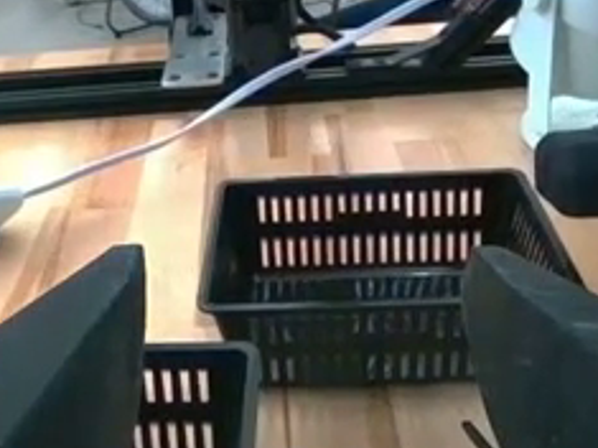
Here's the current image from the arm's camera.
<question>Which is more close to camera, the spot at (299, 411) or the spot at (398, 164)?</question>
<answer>the spot at (299, 411)</answer>
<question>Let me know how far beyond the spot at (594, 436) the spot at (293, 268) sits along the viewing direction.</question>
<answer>approximately 14.6in</answer>
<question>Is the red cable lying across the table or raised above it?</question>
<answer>The cable is white, not red.</answer>
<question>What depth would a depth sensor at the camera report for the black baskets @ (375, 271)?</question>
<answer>approximately 17.6in</answer>
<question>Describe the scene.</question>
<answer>Two black plastic baskets with slotted sides sit on a light wooden surface, between the dark gripper fingers at the left and right edges. A white cable stretches across the upper left, and a black rail with some metal hardware runs along the back. Part of a pale object is visible at the upper right.</answer>
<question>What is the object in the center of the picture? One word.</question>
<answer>Basket</answer>
